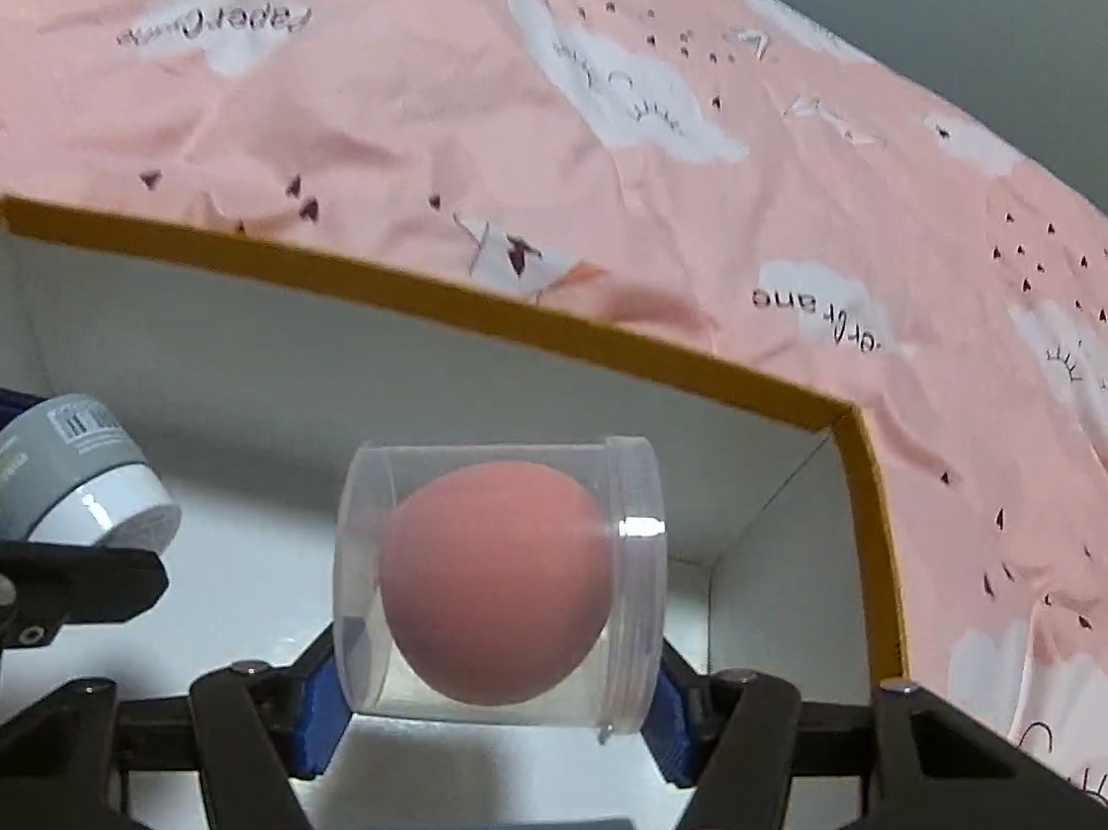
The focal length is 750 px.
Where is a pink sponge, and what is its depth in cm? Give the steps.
Position in the image: (495, 562)
Endpoints: (475, 465), (520, 701)
Span in the image = √((520 - 475)² + (701 - 465)²) = 240 px
Real span ≈ 4.2 cm
Distance from the camera = focal length · real span / span in the image = 750 · 4.2 / 240 = 13.1 cm
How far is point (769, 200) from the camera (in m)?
0.554
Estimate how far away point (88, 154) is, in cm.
35.8
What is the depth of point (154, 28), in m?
0.465
